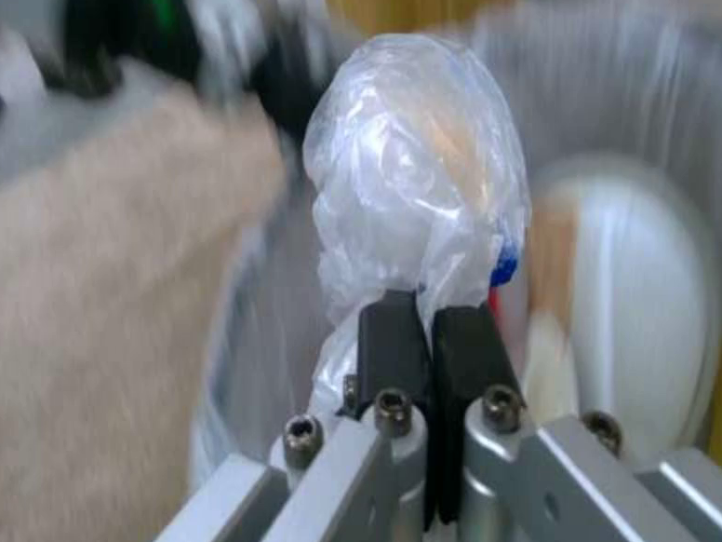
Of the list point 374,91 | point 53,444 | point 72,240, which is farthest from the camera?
point 72,240

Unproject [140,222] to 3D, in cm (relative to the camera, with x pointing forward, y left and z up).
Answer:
(82.1, 39.4, 6.5)

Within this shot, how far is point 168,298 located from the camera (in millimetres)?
709

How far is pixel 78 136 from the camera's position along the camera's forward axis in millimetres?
1034

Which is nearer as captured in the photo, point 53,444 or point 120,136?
point 53,444

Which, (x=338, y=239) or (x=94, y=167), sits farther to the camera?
(x=94, y=167)

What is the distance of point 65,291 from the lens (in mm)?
759

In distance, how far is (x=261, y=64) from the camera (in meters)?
0.168

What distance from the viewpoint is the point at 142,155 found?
3.082ft

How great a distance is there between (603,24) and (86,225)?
900 mm

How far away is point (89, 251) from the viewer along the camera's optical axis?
2.629 feet

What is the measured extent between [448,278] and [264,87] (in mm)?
91

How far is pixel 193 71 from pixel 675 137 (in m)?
0.189

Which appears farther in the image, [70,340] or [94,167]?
[94,167]

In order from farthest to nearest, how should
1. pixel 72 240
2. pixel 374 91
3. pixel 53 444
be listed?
pixel 72 240 → pixel 53 444 → pixel 374 91

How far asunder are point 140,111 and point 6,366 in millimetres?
512

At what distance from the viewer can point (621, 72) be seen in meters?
0.181

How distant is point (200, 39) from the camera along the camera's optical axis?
6.46 inches

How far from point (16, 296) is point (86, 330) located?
0.571 feet

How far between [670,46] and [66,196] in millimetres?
1019

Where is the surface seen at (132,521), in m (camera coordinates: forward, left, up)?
(0.523, 0.266, -0.219)

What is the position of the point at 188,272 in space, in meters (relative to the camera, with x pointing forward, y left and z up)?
(0.733, 0.277, -0.002)

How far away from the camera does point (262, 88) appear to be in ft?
0.564
